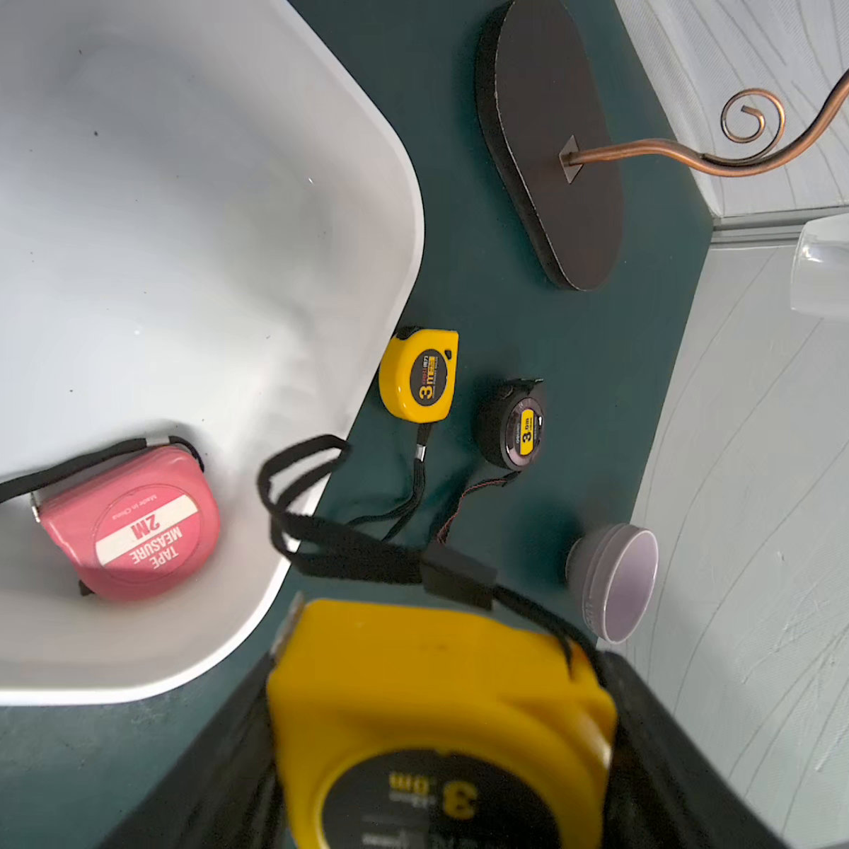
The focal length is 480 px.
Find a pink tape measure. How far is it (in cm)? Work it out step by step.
Pixel: (132, 523)
Opposite edges: (69, 460), (117, 600)
Apparent size = sqrt((117 - 69)^2 + (600 - 460)^2) = 148 px
Physical size ≈ 6.0 cm
Depth = focal length * physical size / apparent size = 480 * 6.0 / 148 = 19.5 cm
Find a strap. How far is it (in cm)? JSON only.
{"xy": [33, 482], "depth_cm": 19.2}
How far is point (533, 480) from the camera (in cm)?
43.2
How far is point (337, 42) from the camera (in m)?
0.248
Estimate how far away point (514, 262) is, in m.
0.367
